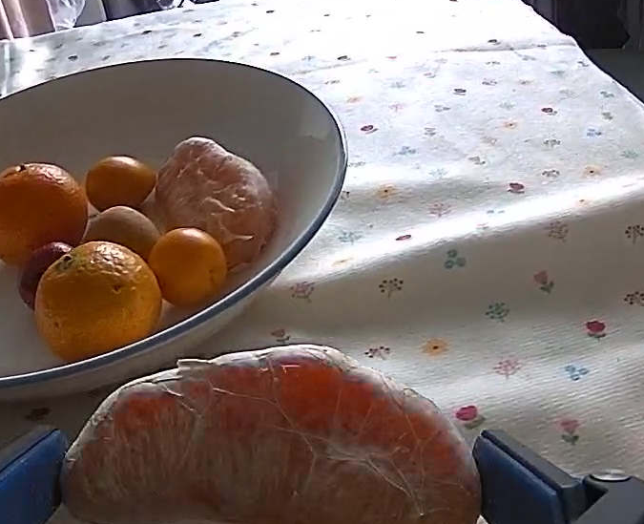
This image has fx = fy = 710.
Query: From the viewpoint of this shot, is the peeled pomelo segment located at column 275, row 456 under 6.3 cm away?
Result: no
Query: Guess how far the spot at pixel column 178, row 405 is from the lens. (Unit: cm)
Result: 13.0
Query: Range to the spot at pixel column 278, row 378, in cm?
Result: 13.5
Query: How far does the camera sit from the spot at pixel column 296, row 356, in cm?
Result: 13.9
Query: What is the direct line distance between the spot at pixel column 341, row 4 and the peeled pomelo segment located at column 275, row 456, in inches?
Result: 16.3
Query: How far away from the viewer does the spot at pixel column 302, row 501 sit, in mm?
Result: 123
